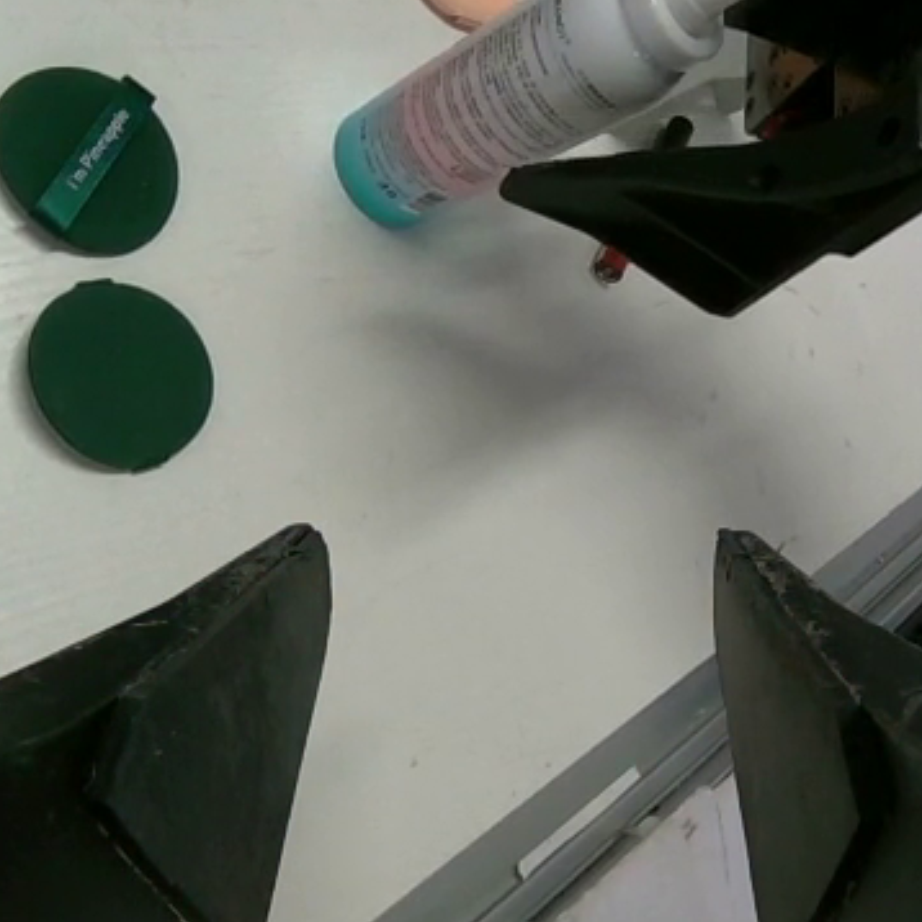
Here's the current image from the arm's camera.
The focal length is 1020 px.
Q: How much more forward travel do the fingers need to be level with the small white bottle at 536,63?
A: Approx. 0.176 m
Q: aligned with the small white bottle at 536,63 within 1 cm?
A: No
